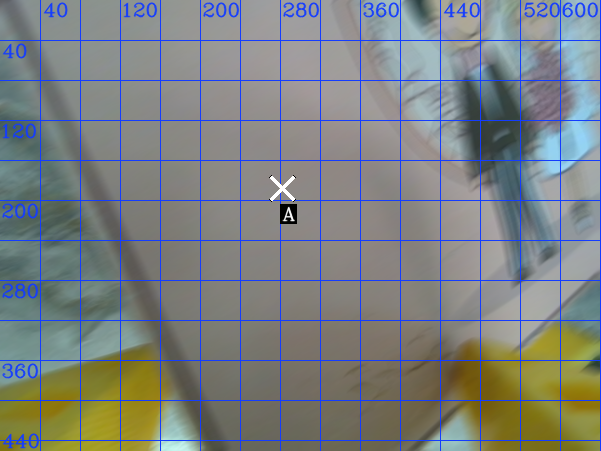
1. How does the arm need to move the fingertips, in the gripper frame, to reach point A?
Left 0.6 centimetres, up 4.6 centimetres, forward 0.2 centimetres.
